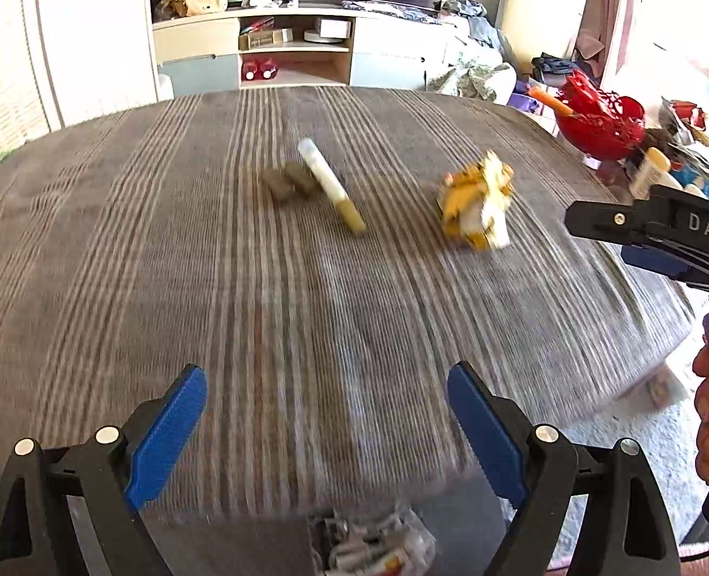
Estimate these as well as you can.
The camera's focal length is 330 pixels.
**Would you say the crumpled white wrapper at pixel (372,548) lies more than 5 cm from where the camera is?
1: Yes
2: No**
1

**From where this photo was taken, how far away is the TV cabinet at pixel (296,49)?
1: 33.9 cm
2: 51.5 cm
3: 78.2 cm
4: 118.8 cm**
4

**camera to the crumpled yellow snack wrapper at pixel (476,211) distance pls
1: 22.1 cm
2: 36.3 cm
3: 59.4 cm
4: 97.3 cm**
1

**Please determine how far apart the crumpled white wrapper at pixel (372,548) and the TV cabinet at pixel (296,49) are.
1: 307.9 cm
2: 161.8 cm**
2

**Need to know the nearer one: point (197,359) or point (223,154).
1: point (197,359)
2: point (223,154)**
1

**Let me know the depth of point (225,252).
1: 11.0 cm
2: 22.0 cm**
2

